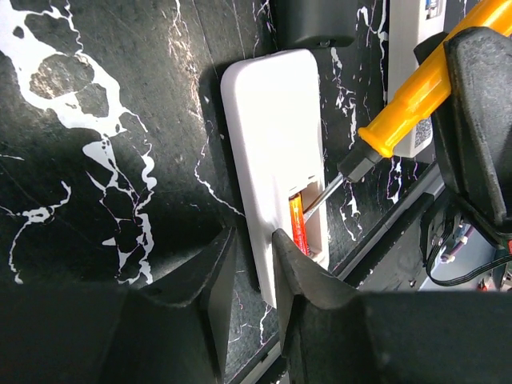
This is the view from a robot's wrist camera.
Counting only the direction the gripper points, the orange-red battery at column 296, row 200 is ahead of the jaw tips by 1.9 centimetres.
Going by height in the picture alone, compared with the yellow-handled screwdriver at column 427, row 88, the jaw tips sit lower.
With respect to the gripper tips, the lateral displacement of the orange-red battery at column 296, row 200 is 2.2 centimetres to the right.
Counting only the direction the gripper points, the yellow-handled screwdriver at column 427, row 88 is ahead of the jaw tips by 3.4 centimetres.
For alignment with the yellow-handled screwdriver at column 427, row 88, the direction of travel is right.
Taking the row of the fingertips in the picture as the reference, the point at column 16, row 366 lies below it.
